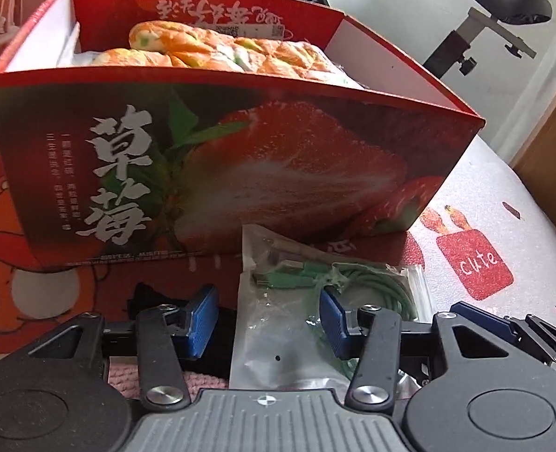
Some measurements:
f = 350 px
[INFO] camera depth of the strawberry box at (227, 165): 174 mm.
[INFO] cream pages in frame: Nope.
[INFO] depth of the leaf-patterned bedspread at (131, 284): Leaf-patterned bedspread not found.
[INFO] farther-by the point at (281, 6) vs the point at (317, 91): 166 mm.
